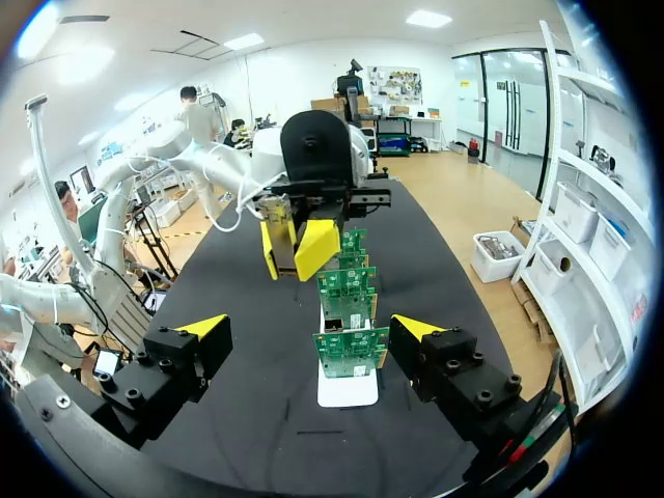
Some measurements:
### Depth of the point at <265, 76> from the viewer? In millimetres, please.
3104 mm

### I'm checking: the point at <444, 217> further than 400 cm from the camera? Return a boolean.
False

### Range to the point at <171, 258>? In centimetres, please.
194.3 cm

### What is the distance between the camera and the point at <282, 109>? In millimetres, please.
3497 mm

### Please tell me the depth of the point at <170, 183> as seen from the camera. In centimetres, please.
396.9 cm

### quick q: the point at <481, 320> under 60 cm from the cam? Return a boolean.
True

